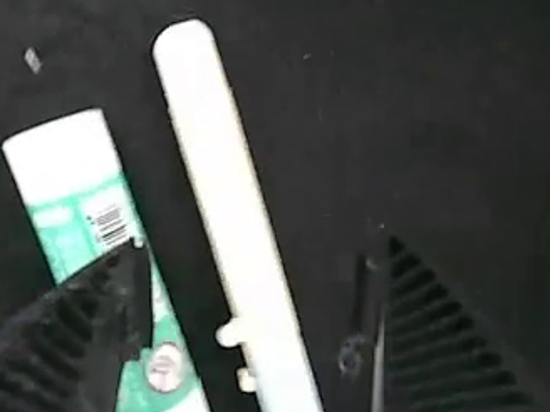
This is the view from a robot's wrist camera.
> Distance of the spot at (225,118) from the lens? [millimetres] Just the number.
150
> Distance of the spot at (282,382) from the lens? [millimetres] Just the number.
160
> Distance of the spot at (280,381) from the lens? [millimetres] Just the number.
160
